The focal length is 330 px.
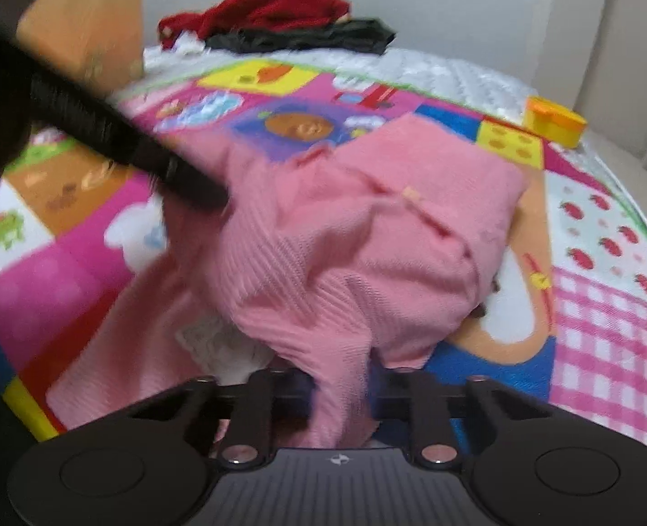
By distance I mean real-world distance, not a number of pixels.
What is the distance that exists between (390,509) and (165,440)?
45mm

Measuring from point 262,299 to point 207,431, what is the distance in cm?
6.4

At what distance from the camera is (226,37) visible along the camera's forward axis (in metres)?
0.826

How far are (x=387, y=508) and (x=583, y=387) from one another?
20.5 centimetres

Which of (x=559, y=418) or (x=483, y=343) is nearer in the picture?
(x=559, y=418)

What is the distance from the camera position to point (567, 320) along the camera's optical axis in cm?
20.5

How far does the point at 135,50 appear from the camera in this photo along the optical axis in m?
0.540

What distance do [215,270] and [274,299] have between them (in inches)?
1.20

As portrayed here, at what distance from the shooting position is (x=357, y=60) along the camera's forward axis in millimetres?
808

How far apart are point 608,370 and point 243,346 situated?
0.241 metres

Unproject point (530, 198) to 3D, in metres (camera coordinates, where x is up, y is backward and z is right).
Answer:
(0.074, -0.322, 0.227)

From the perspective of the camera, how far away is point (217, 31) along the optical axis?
0.833 metres

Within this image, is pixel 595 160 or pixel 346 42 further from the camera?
pixel 346 42

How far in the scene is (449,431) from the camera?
0.062 m

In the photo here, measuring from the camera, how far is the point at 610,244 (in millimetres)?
263

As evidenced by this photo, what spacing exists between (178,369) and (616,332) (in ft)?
0.990

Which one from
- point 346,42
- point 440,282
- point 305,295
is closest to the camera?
point 305,295

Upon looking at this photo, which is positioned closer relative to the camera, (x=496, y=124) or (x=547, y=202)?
(x=547, y=202)

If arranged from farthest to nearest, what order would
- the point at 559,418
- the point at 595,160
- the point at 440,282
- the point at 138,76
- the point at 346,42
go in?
the point at 346,42 → the point at 138,76 → the point at 595,160 → the point at 440,282 → the point at 559,418

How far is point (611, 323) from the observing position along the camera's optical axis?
19.6 centimetres

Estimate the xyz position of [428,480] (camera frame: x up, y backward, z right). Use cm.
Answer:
(-3.7, -4.7, 1.8)

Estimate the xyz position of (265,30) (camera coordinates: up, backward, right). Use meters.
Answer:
(0.680, -0.812, -0.177)

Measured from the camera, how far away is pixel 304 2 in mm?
793
